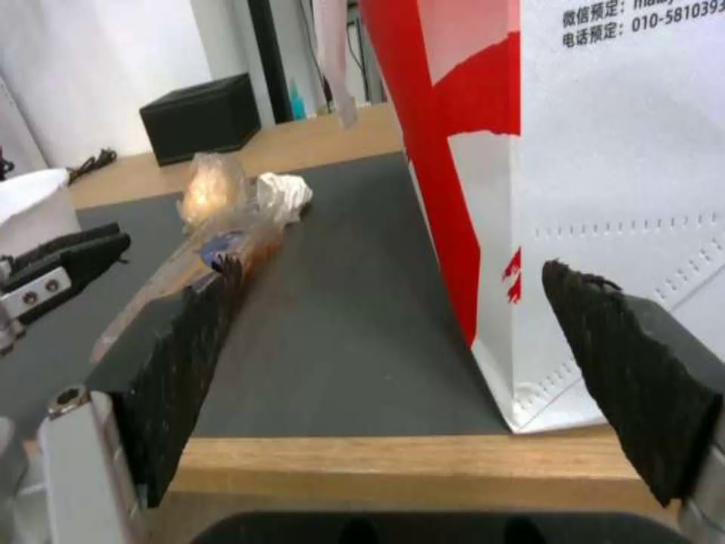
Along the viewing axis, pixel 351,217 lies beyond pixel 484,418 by 21.6 cm.
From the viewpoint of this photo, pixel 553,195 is 17.4 cm away.
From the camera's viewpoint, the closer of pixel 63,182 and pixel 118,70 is pixel 63,182.
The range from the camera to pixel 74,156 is 97.2 cm.
